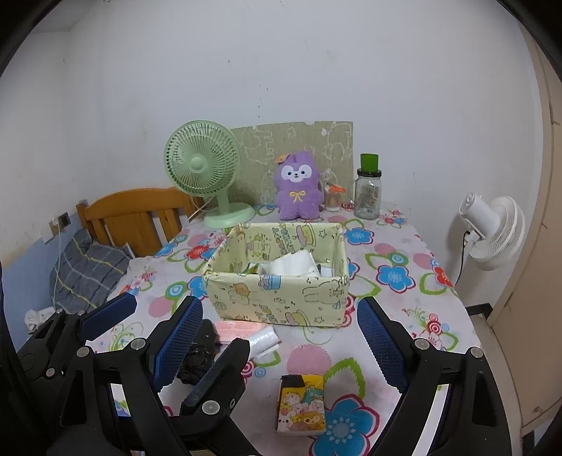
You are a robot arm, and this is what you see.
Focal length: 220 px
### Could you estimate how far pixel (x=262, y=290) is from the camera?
Around 11 inches.

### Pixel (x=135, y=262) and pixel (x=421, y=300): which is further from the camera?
Pixel (x=135, y=262).

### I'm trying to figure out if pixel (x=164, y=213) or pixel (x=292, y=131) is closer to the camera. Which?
Pixel (x=292, y=131).

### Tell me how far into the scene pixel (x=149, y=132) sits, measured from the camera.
Around 27 inches.

